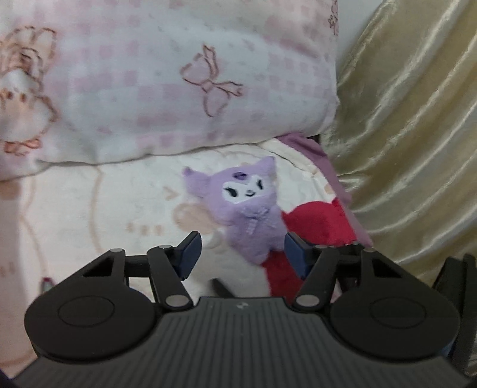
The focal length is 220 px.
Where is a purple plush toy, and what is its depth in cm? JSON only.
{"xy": [239, 197], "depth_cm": 21.3}
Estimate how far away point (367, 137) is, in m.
0.586
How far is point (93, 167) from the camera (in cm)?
19.2
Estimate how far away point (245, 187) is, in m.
0.220
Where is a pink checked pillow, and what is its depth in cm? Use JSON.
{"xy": [101, 81], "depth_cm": 16.0}
